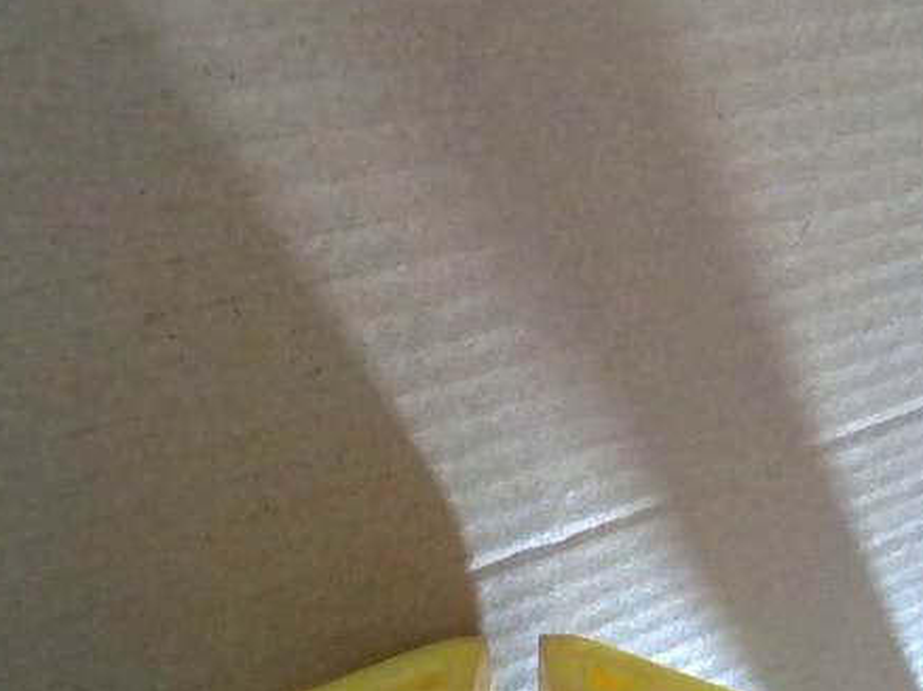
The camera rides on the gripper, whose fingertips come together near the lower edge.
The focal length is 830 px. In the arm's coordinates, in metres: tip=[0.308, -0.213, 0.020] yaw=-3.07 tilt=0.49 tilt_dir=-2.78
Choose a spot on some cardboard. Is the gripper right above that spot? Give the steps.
Cardboard: at (372, 258)
Going straight down, the gripper lands at: (503, 670)
Offset right in the image ≈ -0.013 m
Offset up in the image ≈ 0.049 m
Image right, in the arm's axes = (cos(yaw), sin(yaw)) = (cos(-3.07), sin(-3.07)) = (-0.997, -0.072)
Image up, in the arm's axes = (-sin(yaw), cos(yaw)) = (0.072, -0.997)
Move = offset right × image right + offset up × image up = -0.013 × (-0.997, -0.072) + 0.049 × (0.072, -0.997) = (0.016, -0.048) m
Target = tip + move = (0.308, -0.213) + (0.016, -0.048) = (0.324, -0.261) m
Length of the move = √(0.016² + (-0.048)²) = 0.051 m
Lined up (within 0.02 m)? 0.051 ≥ 0.02, so no
